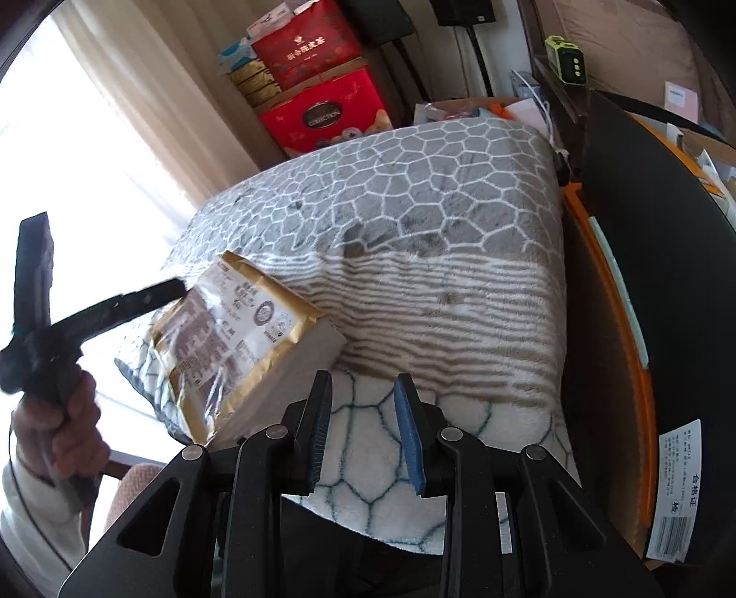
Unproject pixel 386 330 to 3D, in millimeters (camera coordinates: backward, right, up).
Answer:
(-164, 15, -14)

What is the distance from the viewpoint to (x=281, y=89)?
0.646m

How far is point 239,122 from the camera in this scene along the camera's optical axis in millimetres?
657

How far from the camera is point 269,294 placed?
0.519 feet

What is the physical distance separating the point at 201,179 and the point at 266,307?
62.0 cm

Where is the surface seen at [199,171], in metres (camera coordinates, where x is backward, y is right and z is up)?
(-0.571, -0.403, 0.335)

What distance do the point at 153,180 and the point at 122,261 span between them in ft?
0.718

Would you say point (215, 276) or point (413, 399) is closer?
point (413, 399)

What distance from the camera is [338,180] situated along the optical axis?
0.975 ft

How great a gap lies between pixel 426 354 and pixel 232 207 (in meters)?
0.403

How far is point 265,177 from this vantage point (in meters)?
0.415

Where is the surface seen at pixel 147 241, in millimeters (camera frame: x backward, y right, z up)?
(-558, -541, 162)

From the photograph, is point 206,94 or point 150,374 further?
point 206,94

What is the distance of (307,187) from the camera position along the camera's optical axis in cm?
31.8

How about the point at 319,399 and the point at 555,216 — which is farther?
the point at 555,216

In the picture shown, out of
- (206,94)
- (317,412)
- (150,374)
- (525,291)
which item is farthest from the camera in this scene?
(206,94)

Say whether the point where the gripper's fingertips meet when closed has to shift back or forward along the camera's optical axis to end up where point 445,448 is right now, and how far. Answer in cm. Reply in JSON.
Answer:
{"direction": "back", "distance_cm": 5.8}

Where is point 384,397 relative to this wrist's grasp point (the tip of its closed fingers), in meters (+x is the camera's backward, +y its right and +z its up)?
(-0.011, 0.011, -0.011)

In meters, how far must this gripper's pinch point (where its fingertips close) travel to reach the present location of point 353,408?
0.024

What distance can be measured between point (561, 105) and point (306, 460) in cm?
62.8

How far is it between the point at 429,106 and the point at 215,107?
1.881 feet

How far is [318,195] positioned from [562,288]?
0.255m

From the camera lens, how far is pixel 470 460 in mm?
63

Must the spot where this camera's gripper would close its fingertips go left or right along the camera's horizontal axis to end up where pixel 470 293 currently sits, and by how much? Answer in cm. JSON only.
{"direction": "right", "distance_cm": 6.2}

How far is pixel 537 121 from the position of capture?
1.609 feet

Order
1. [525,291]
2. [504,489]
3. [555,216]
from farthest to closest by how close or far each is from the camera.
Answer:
[555,216], [525,291], [504,489]

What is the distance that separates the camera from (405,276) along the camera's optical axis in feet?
0.595
